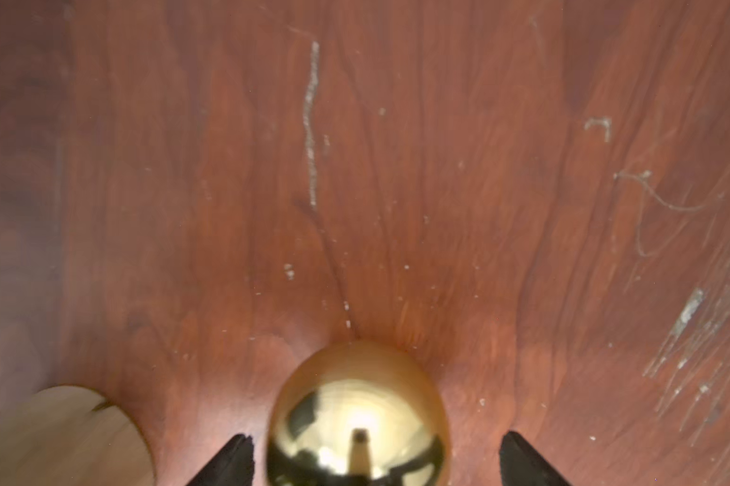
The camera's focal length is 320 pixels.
Tell me how far the end effector's fingertips are from the shiny gold ornament @ (356, 429). Answer: roughly 16 mm
